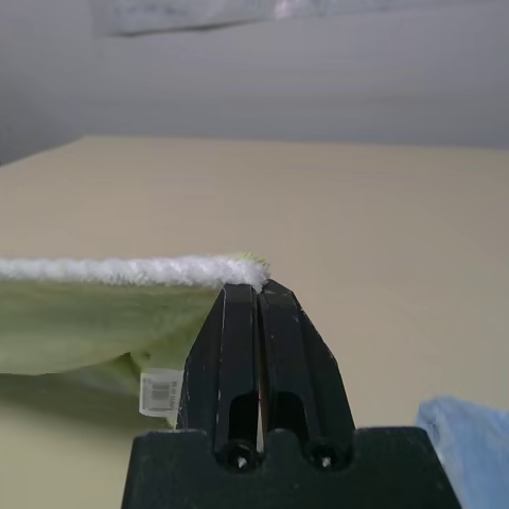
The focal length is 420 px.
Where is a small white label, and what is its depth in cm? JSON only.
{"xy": [159, 384], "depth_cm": 19.0}
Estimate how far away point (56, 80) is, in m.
1.499
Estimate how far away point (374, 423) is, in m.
0.256
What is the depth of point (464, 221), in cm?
51.9
